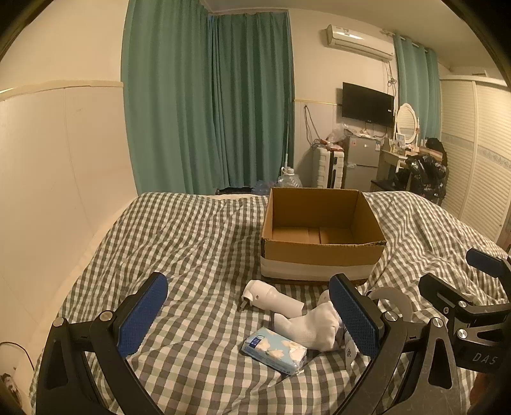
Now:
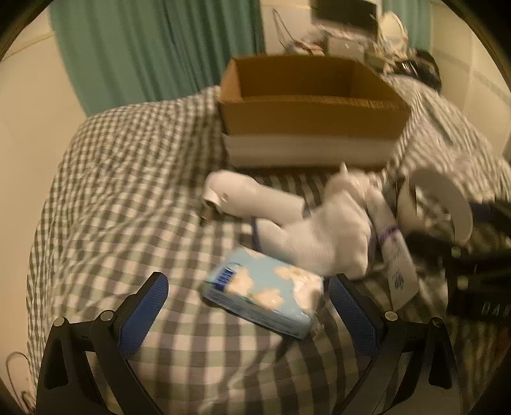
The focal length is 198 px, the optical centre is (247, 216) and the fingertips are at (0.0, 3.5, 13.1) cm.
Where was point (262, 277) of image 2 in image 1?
[274, 343]
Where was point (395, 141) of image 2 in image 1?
[374, 264]
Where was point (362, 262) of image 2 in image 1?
[330, 341]
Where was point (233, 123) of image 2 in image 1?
[269, 252]
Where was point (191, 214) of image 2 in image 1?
[233, 303]
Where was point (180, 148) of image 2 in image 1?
[224, 251]
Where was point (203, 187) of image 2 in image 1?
[241, 287]
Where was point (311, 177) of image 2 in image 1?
[312, 288]
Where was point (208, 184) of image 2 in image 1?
[247, 287]
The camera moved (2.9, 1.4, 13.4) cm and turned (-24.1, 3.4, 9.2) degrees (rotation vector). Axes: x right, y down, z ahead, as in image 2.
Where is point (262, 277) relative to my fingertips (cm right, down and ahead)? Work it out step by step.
Same point in image 1: (274, 343)
Lens distortion: too large to triangulate
Estimated depth ≈ 13.5 cm
Right of the camera ≈ 1.1 cm
Down from the camera ≈ 4.3 cm
From the fingertips = (right, down, depth) - fingertips = (1.1, 4.3, 13.5) - (0.0, 3.5, 13.1) = (1.1, 0.8, 0.4) cm
Would closing now pinch that exact spot? yes
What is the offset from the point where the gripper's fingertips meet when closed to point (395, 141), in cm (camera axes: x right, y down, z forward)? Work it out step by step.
Same point in image 1: (374, 264)
Lens distortion: too large to triangulate
Estimated depth ≈ 16.8 cm
Right of the camera ≈ 17.1 cm
Down from the camera ≈ -8.7 cm
From the fingertips = (right, down, depth) - fingertips = (17.1, -8.7, 16.8) - (0.0, 3.5, 13.1) = (17.1, -12.2, 3.7) cm
Would closing now pinch that exact spot? no
